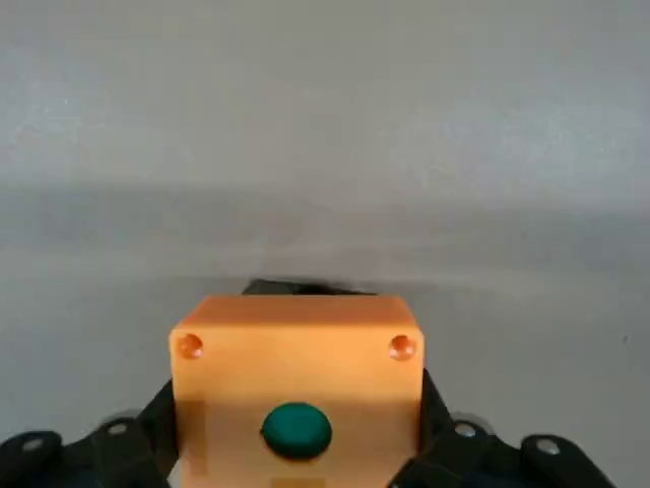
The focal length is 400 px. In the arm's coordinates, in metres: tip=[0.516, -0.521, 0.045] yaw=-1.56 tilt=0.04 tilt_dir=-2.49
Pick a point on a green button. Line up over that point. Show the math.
Green button: pixel (296, 427)
Where the gripper would land: (305, 377)
Error right in the picture ≈ -0.001 m
Error up in the picture ≈ 0.002 m
Picture right, in the arm's axes = (cos(yaw), sin(yaw)) = (cos(-1.56), sin(-1.56)) = (0.011, -1.000)
Picture up, in the arm's axes = (-sin(yaw), cos(yaw)) = (1.000, 0.011)
Move = error right × picture right + error up × picture up = -0.001 × (0.011, -1.000) + 0.002 × (1.000, 0.011) = (0.002, 0.001) m
New position = tip + move = (0.516, -0.521) + (0.002, 0.001) = (0.518, -0.520) m
Distance to move = √(0.002² + 0.001²) = 0.002 m
Lined up already (within 0.02 m)? 0.002 < 0.02, so yes
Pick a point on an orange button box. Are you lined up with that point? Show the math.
Orange button box: pixel (296, 366)
Where the gripper would land: (305, 377)
Error right in the picture ≈ -0.001 m
Error up in the picture ≈ 0.022 m
Picture right, in the arm's axes = (cos(yaw), sin(yaw)) = (cos(-1.56), sin(-1.56)) = (0.011, -1.000)
Picture up, in the arm's axes = (-sin(yaw), cos(yaw)) = (1.000, 0.011)
Move = error right × picture right + error up × picture up = -0.001 × (0.011, -1.000) + 0.022 × (1.000, 0.011) = (0.022, 0.001) m
New position = tip + move = (0.516, -0.521) + (0.022, 0.001) = (0.538, -0.520) m
Distance to move = √(0.022² + 0.001²) = 0.022 m
Lined up (within 0.02 m)? 0.022 ≥ 0.02, so no
